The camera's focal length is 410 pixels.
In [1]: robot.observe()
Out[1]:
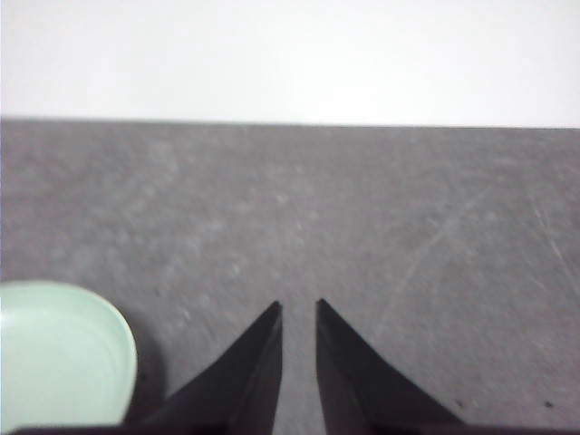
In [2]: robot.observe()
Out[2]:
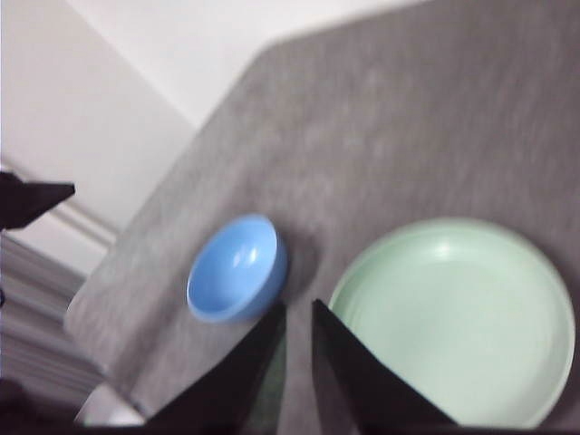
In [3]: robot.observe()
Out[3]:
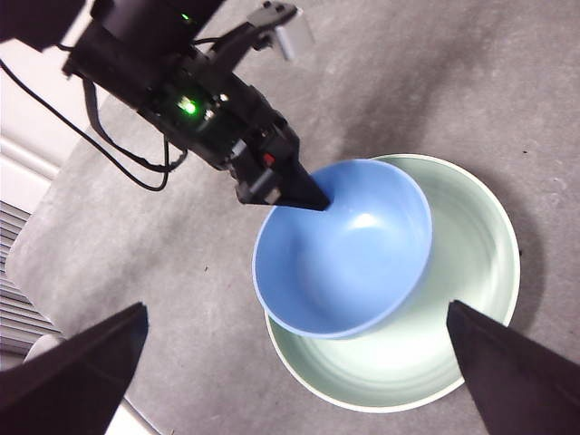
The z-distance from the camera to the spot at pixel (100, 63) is 235 mm.
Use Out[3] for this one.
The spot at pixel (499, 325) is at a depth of 102 mm.
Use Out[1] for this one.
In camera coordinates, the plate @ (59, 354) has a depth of 279 mm.
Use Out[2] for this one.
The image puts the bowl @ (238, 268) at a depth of 537 mm.
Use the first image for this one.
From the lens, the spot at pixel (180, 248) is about 388 mm away.
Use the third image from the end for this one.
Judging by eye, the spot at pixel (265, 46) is 637 mm from the camera.
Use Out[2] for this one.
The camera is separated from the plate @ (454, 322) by 344 mm.
